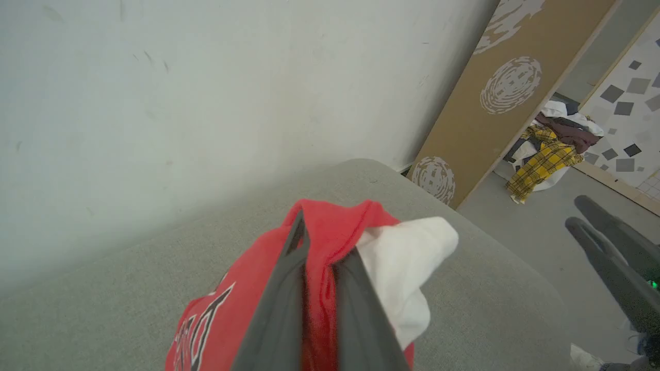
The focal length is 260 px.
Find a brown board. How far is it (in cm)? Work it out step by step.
Pixel: (495, 103)
Edge pixels: (468, 60), (538, 107)
Span in the image = sqrt((538 - 468)^2 + (107 - 60)^2) = 84 px
Physical span: about 22.1 cm
Depth = focal length * physical span / span in the image = 260 * 22.1 / 84 = 68.4 cm
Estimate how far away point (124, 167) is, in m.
0.36
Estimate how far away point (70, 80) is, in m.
0.27
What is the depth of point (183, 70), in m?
0.33
